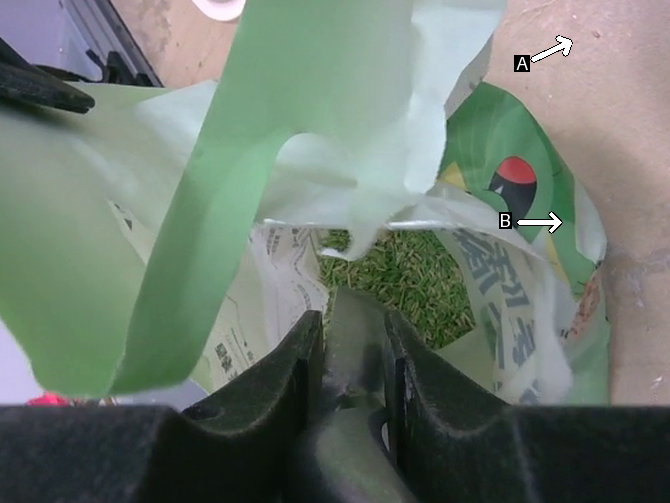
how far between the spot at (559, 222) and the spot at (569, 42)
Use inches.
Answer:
Approx. 4.7 in.
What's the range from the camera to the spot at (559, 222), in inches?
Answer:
Approx. 7.9 in.
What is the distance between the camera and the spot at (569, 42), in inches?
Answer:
Approx. 10.1 in.
